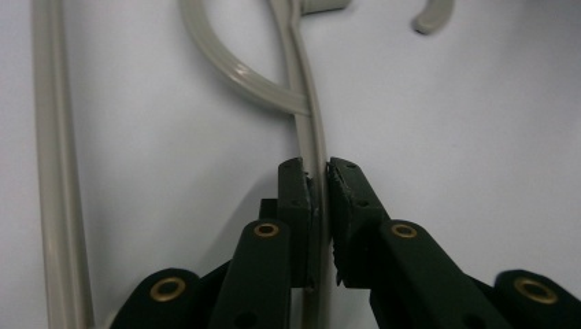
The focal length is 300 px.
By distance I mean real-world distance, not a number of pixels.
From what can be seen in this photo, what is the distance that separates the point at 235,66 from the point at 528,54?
0.481 ft

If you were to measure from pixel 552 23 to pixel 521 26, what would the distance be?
1.7 cm

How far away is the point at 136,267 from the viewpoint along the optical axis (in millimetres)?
98

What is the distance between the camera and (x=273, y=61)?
14.1 centimetres

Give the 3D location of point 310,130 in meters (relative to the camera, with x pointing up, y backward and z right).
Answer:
(0.013, -0.115, 0.008)

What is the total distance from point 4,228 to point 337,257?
0.135 meters

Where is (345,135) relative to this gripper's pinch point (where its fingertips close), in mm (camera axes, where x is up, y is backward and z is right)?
(20, -15, 14)

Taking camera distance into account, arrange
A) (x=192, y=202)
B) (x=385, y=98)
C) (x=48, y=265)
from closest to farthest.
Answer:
(x=48, y=265) → (x=192, y=202) → (x=385, y=98)

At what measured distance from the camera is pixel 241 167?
0.384 feet

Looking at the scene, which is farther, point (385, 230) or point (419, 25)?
point (419, 25)

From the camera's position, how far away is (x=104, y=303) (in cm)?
9.5

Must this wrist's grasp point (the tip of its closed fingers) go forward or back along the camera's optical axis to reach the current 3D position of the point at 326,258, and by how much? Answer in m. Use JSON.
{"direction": "back", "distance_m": 0.021}

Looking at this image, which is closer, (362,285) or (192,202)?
(362,285)

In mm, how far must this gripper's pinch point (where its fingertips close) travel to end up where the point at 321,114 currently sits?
32

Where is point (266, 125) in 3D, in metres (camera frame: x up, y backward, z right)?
(0.017, -0.127, -0.010)

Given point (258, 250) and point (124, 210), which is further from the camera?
point (124, 210)

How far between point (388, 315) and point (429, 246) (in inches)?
0.73

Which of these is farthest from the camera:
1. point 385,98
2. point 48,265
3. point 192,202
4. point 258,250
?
point 385,98

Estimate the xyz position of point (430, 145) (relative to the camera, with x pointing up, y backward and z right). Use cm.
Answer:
(0.9, -13.5, 6.4)

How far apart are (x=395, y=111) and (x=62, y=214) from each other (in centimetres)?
13.8

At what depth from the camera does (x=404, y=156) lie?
0.133m

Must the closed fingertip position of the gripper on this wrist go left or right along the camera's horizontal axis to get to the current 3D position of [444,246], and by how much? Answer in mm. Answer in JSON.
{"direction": "right", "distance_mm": 48}

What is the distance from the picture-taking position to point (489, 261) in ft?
0.356

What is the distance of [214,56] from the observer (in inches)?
4.87

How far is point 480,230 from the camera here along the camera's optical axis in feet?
0.405

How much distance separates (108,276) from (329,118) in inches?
3.94

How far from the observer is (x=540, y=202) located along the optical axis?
0.127 meters
